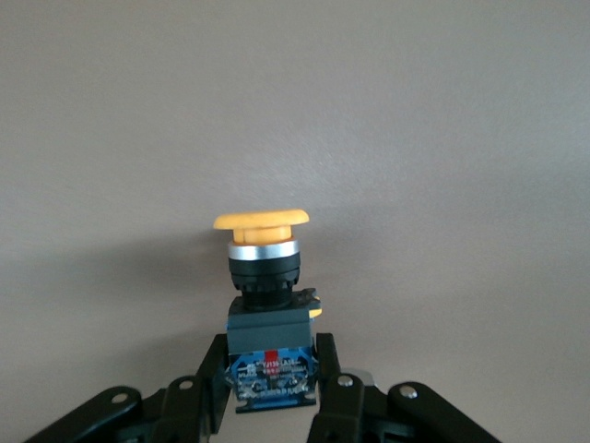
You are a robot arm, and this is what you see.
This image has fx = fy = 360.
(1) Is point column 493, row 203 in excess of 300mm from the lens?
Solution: No
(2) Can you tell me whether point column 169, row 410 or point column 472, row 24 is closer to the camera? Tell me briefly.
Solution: Point column 169, row 410, it seems.
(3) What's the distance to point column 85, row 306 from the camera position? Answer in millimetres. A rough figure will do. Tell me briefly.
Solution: Roughly 184mm from the viewpoint.
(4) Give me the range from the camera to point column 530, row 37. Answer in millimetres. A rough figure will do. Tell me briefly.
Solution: Estimated at 203mm.
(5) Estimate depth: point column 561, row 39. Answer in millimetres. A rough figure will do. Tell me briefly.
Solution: Around 205mm.
